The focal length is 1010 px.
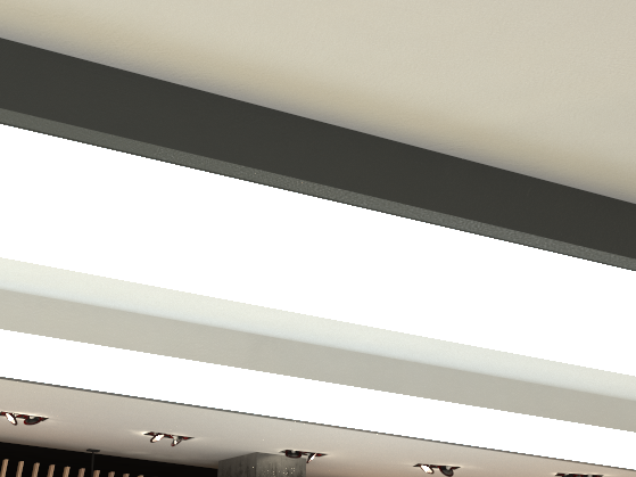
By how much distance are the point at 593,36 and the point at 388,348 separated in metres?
3.89

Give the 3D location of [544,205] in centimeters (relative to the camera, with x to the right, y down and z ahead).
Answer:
(87, -13, 399)

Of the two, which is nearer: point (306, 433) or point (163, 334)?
point (163, 334)

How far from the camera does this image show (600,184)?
13.3 ft

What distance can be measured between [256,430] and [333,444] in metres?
0.99

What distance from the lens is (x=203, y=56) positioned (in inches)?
125

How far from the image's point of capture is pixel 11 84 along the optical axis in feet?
10.1

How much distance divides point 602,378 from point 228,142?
459 centimetres

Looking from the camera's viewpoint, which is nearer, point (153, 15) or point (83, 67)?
point (153, 15)

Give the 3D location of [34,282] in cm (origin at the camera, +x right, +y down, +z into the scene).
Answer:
(-160, 25, 560)

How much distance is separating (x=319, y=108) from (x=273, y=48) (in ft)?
1.40

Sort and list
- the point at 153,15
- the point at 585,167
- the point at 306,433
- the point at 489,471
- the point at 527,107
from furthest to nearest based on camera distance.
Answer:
the point at 489,471, the point at 306,433, the point at 585,167, the point at 527,107, the point at 153,15

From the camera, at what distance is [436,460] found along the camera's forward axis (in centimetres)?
1141

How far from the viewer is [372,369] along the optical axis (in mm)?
6811

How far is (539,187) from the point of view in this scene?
158 inches

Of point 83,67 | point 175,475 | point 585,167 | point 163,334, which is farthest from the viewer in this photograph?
point 175,475

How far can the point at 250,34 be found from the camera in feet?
10.0

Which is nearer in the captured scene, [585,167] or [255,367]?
[585,167]

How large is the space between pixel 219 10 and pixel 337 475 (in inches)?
429

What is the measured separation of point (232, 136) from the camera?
340cm

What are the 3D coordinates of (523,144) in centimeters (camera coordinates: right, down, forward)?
(74, -34, 373)

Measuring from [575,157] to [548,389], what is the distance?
3963mm

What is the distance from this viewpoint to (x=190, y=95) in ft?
11.1
